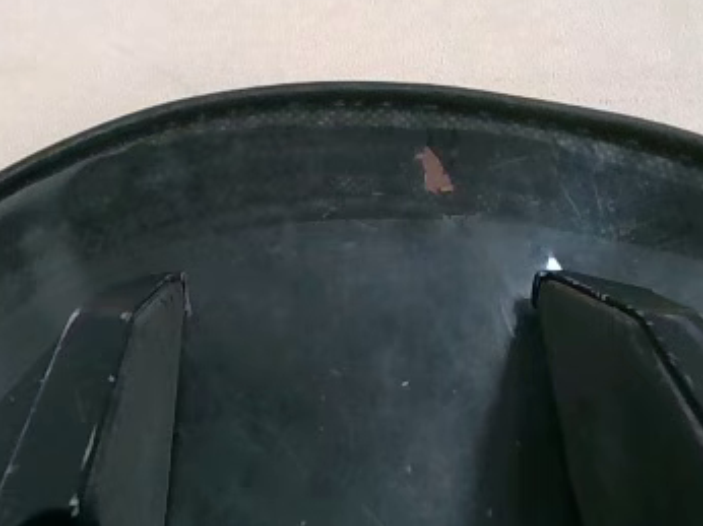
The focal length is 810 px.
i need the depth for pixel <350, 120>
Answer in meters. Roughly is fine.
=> 0.12 m
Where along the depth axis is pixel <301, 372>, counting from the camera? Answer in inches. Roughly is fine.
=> 4 in
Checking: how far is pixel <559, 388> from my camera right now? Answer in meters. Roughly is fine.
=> 0.10 m
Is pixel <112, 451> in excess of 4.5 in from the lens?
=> nope
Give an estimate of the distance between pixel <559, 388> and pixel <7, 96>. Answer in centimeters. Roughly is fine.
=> 11 cm
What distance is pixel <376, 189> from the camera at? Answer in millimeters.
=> 119 mm
